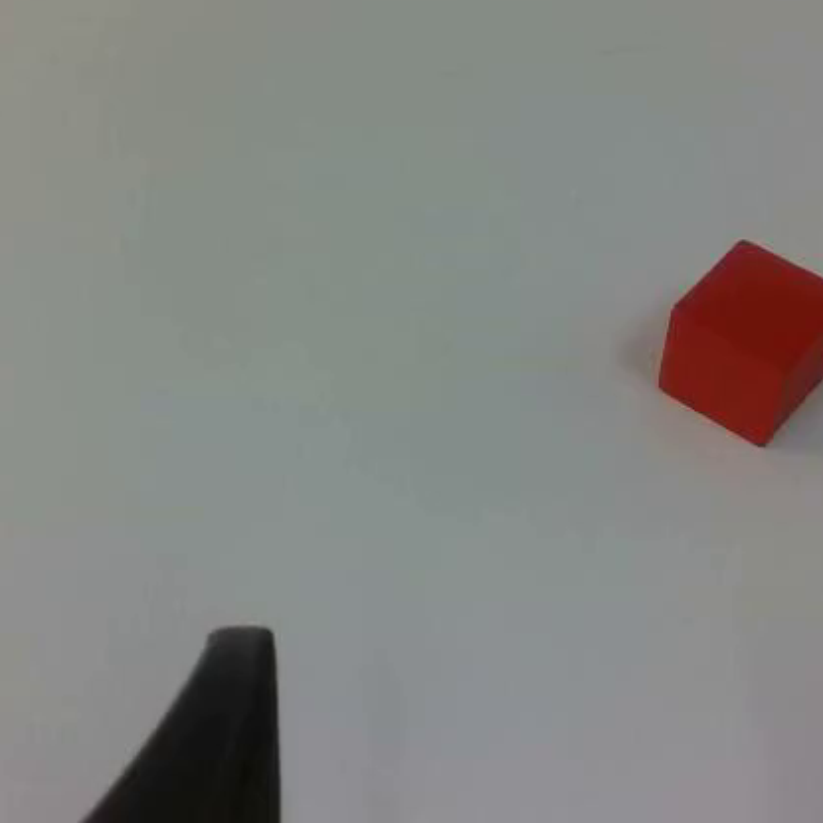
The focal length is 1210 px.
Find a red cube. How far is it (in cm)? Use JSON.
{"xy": [752, 341], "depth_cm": 44.3}
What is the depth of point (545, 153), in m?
0.592
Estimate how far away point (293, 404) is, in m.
0.507
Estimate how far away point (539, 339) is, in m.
0.518
